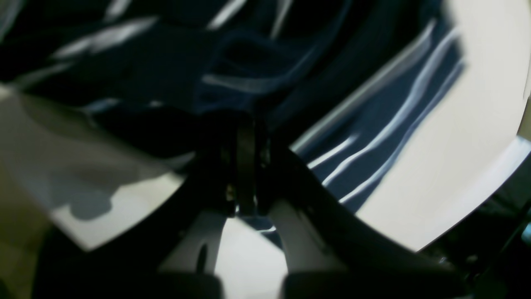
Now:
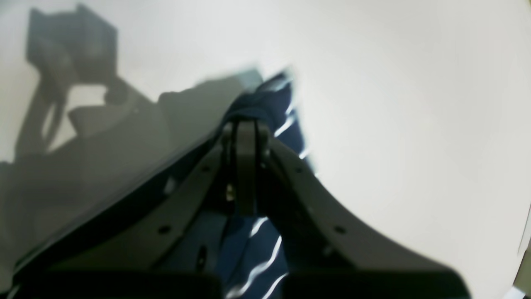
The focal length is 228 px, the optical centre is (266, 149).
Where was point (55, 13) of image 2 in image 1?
out of view
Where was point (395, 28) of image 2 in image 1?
out of view
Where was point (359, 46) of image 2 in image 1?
out of view
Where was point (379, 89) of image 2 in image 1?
out of view
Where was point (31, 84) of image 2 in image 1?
out of view
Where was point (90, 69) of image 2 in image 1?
out of view
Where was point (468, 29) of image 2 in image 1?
out of view
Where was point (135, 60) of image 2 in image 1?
out of view
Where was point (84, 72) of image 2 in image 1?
out of view
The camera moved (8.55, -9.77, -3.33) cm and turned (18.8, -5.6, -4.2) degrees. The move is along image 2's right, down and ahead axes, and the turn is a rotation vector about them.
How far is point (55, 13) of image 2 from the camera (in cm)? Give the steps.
Match in image 1: out of view, so can't triangulate
Estimated depth ≈ 12.8 cm
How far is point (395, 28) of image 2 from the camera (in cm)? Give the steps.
Match in image 1: out of view, so can't triangulate
Estimated depth ≈ 19.3 cm
